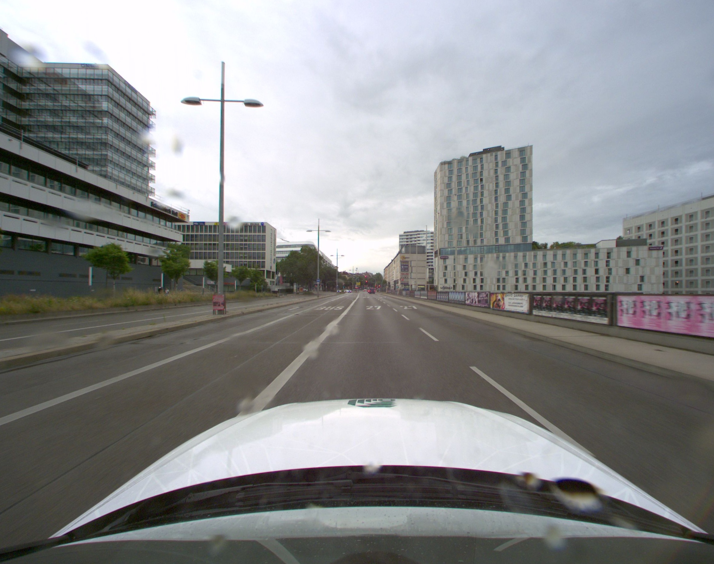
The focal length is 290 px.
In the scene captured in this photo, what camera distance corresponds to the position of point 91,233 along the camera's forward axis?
43.6 meters

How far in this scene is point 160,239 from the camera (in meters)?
61.2

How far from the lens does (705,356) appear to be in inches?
212

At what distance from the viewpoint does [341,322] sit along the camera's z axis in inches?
525

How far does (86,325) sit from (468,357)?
17473mm

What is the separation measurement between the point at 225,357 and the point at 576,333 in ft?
31.8

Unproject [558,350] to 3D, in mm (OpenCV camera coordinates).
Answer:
(4875, 1620, 6800)

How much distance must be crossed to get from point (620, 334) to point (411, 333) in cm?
586

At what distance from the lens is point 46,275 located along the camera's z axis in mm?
38899

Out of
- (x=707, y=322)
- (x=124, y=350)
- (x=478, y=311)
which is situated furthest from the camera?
(x=478, y=311)

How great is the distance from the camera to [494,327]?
11.1 meters

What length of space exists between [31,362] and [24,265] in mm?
44333

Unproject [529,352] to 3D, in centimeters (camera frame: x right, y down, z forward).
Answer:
(408, 164, 669)

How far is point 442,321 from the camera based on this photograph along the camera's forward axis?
1335cm

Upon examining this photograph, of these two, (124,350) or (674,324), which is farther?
(124,350)

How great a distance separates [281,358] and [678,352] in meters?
8.42

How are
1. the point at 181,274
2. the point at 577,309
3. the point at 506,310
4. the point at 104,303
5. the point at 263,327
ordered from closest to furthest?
the point at 577,309 < the point at 263,327 < the point at 506,310 < the point at 104,303 < the point at 181,274

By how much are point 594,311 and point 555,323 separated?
1.97 m

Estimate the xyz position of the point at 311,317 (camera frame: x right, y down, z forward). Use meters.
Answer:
(-2.49, 1.97, 16.41)

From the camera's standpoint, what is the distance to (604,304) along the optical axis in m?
8.34

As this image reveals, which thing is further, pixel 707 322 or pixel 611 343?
pixel 611 343

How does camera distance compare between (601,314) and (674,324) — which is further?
(601,314)

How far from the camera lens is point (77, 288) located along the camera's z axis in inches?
1689
